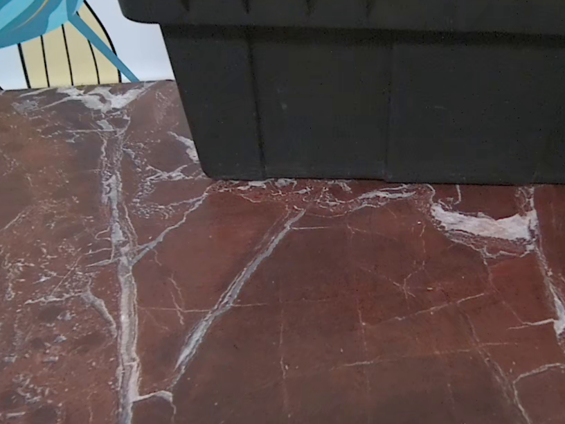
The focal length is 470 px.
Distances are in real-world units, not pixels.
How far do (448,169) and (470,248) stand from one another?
0.171ft

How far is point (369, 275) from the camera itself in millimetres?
250

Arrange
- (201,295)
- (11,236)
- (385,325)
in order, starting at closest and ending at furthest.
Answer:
(385,325) → (201,295) → (11,236)

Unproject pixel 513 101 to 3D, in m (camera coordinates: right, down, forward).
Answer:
(0.127, -0.057, 0.240)

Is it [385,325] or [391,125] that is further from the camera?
[391,125]

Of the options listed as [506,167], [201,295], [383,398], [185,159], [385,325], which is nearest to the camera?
[383,398]

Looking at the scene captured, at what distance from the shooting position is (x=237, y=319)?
0.241m

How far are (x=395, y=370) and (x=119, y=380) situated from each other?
0.126m

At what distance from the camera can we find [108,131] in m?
0.369

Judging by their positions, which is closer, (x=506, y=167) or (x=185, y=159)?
(x=506, y=167)

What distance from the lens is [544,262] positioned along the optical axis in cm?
24.3

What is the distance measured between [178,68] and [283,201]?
9.1 centimetres

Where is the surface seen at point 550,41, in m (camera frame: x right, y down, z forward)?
(0.132, -0.078, 0.213)

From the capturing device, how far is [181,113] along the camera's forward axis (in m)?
0.378

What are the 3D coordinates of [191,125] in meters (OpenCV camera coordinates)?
(-0.049, -0.046, 0.286)

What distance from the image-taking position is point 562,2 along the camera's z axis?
0.194 meters

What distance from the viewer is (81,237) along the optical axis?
0.962ft

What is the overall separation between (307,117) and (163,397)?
0.503ft

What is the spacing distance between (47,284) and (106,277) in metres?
0.030

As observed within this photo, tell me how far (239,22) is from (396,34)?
2.91 inches

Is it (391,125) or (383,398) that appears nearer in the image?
(383,398)

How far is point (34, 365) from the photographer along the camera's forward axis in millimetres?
236

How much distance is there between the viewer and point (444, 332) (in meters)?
0.221
